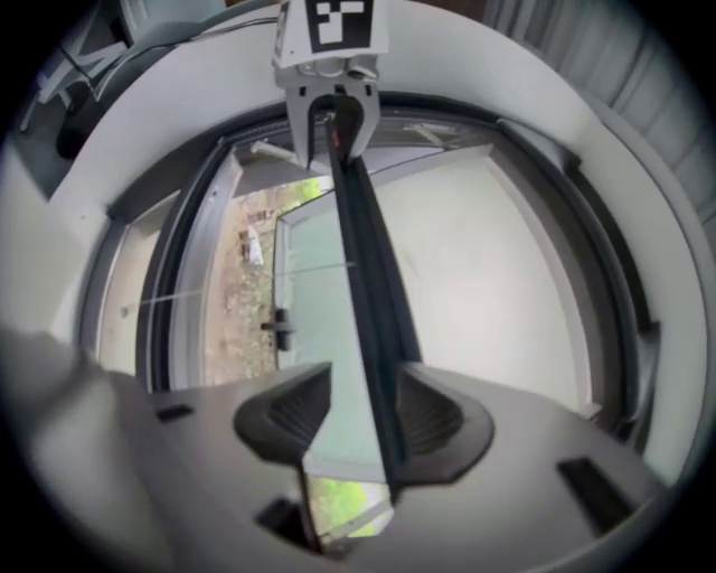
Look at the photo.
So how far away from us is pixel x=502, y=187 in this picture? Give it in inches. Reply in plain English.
Pixel x=502, y=187 has a depth from the camera of 14.4 inches.
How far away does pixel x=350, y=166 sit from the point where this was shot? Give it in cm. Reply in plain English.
In camera coordinates, pixel x=350, y=166 has a depth of 19.9 centimetres.
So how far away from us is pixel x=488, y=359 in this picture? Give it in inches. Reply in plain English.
From where the picture was taken, pixel x=488, y=359 is about 11.3 inches away.
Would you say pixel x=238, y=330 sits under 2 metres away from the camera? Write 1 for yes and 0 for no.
1
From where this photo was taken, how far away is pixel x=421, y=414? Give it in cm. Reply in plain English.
The distance from the camera to pixel x=421, y=414 is 7.7 centimetres.
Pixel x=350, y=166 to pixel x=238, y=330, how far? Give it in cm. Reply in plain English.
The estimated distance from pixel x=238, y=330 to pixel x=350, y=166 is 160.8 centimetres.
